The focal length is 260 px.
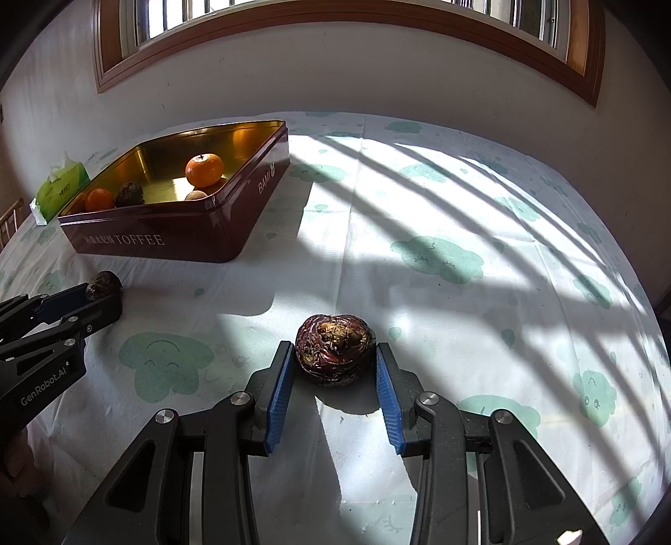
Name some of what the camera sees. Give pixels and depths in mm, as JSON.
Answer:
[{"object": "reddish-brown wrinkled fruit", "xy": [334, 354], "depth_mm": 104}, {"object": "cloud-print tablecloth", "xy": [440, 260], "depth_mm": 172}]

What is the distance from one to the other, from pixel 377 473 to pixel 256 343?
0.09 metres

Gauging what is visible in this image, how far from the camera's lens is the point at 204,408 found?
0.11 meters

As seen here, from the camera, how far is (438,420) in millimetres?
64

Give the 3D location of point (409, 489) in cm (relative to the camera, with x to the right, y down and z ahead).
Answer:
(3.3, 9.0, 8.3)

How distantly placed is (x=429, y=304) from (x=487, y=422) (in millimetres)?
90

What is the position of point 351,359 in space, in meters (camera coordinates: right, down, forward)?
(0.007, 0.031, 0.104)

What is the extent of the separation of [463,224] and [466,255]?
0.137ft

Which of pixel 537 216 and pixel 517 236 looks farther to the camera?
pixel 537 216

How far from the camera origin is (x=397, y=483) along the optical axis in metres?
0.09

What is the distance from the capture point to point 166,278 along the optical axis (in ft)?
0.52

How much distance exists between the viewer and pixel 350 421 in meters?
0.11

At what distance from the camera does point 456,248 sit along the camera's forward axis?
18.1cm

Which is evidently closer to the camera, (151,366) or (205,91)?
(151,366)

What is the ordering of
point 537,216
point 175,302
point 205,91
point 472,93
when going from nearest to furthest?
1. point 175,302
2. point 537,216
3. point 472,93
4. point 205,91

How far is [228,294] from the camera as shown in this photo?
15.0cm

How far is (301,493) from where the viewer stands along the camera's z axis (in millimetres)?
83

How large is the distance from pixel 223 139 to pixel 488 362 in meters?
0.34
